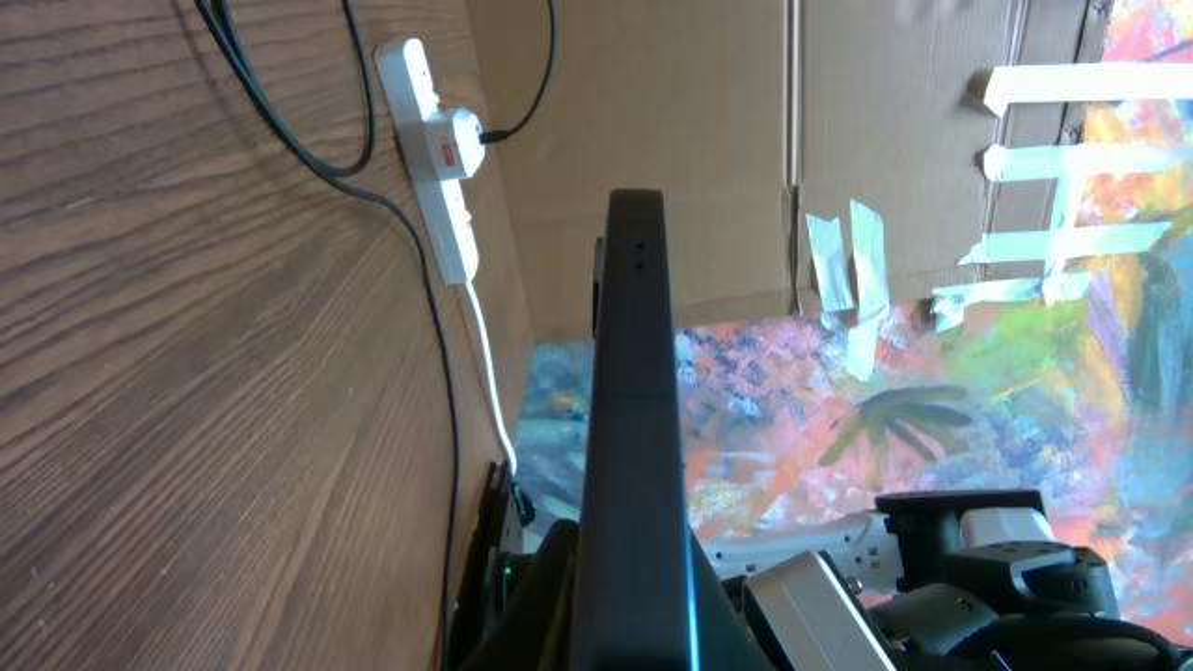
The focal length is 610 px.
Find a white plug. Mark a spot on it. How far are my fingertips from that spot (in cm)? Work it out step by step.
Where the fingertips would meet: pixel (592, 550), depth ~ 9.5 cm
White plug: pixel (437, 131), depth ~ 47.5 cm
Forward = object depth - fingertip depth = 47.5 - 9.5 = 38.0 cm
Right of the fingertips ~ -12.6 cm
Down from the fingertips ~ -19.5 cm
Total distance = sqrt(forward**2 + right**2 + down**2) = sqrt(38.0**2 + (-12.6)**2 + (-19.5)**2) = 44.5 cm
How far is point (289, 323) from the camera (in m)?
0.301
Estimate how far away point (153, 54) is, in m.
0.230
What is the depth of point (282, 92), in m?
0.318
